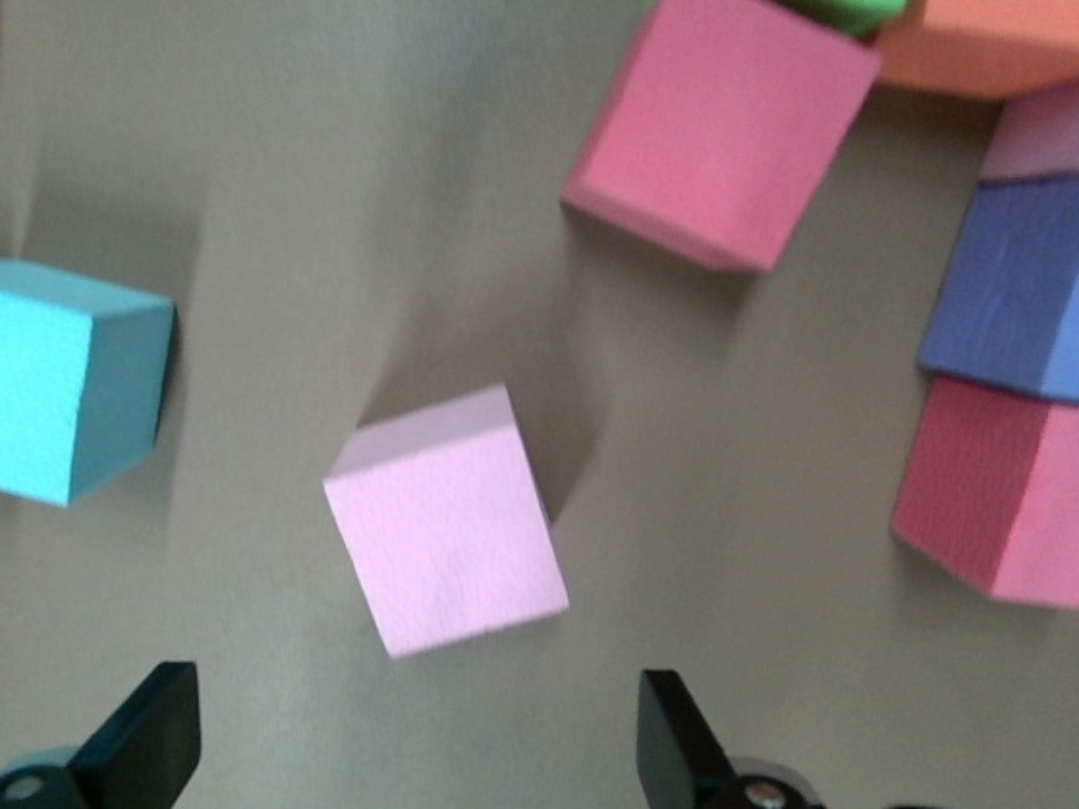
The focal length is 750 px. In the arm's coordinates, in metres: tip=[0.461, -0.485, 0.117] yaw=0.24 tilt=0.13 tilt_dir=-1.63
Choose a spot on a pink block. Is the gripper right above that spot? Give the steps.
Pink block: pixel (433, 495)
Going straight down, the gripper lands at: (440, 588)
Offset right in the picture ≈ -0.002 m
Offset up in the picture ≈ 0.029 m
Picture right, in the arm's axes = (cos(yaw), sin(yaw)) = (cos(0.24), sin(0.24)) = (0.971, 0.238)
Picture up, in the arm's axes = (-sin(yaw), cos(yaw)) = (-0.238, 0.971)
Move = offset right * picture right + offset up * picture up = -0.002 * (0.971, 0.238) + 0.029 * (-0.238, 0.971) = (-0.009, 0.028) m
Goal = tip + move = (0.461, -0.485) + (-0.009, 0.028) = (0.452, -0.457) m
Length of the move = sqrt((-0.009)^2 + 0.028^2) = 0.029 m
Lined up (within 0.02 m)? 0.029 >= 0.02, so no
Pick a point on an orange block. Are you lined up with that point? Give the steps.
Orange block: pixel (987, 29)
Going straight down, the gripper lands at: (440, 588)
Offset right in the picture ≈ 0.142 m
Offset up in the picture ≈ 0.152 m
Picture right, in the arm's axes = (cos(yaw), sin(yaw)) = (cos(0.24), sin(0.24)) = (0.971, 0.238)
Picture up, in the arm's axes = (-sin(yaw), cos(yaw)) = (-0.238, 0.971)
Move = offset right * picture right + offset up * picture up = 0.142 * (0.971, 0.238) + 0.152 * (-0.238, 0.971) = (0.102, 0.181) m
Goal = tip + move = (0.461, -0.485) + (0.102, 0.181) = (0.563, -0.304) m
Length of the move = sqrt(0.102^2 + 0.181^2) = 0.208 m
Lined up (within 0.02 m)? 0.208 >= 0.02, so no
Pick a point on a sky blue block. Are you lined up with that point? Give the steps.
Sky blue block: pixel (26, 367)
Going straight down, the gripper lands at: (440, 588)
Offset right in the picture ≈ -0.119 m
Offset up in the picture ≈ 0.068 m
Picture right, in the arm's axes = (cos(yaw), sin(yaw)) = (cos(0.24), sin(0.24)) = (0.971, 0.238)
Picture up, in the arm's axes = (-sin(yaw), cos(yaw)) = (-0.238, 0.971)
Move = offset right * picture right + offset up * picture up = -0.119 * (0.971, 0.238) + 0.068 * (-0.238, 0.971) = (-0.132, 0.038) m
Goal = tip + move = (0.461, -0.485) + (-0.132, 0.038) = (0.329, -0.447) m
Length of the move = sqrt((-0.132)^2 + 0.038^2) = 0.137 m
Lined up (within 0.02 m)? 0.137 >= 0.02, so no
